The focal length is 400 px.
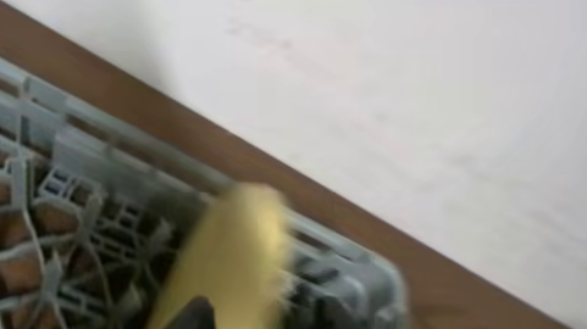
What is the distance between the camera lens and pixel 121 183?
335mm

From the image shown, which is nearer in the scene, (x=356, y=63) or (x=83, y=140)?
(x=83, y=140)

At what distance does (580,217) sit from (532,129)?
152mm

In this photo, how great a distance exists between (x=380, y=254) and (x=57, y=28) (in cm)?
46.5

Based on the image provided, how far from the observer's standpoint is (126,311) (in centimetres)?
30.8

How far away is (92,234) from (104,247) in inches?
0.61

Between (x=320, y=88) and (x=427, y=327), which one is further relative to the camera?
(x=427, y=327)

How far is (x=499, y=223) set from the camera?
51.2 cm

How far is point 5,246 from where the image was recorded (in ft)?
0.96

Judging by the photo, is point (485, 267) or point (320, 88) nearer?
point (320, 88)

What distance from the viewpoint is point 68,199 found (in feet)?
1.08

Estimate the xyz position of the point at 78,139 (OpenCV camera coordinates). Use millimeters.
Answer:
(-174, -20, 307)

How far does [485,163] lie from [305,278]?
230 millimetres

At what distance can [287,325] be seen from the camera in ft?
1.24

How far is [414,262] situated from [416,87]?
260 millimetres

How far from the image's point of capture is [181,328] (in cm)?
7.4

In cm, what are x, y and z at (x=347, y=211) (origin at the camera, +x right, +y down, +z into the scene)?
(6.9, 6.2, 52.6)

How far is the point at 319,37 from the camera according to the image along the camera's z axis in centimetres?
37.4

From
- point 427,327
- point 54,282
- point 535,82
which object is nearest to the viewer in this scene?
point 54,282

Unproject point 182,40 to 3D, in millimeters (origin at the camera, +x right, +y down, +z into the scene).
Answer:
(-114, -127, 401)

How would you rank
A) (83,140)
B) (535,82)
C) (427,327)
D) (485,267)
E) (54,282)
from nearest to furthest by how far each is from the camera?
(54,282)
(83,140)
(535,82)
(427,327)
(485,267)

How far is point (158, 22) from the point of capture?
390 millimetres

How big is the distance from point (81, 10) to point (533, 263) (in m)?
0.64
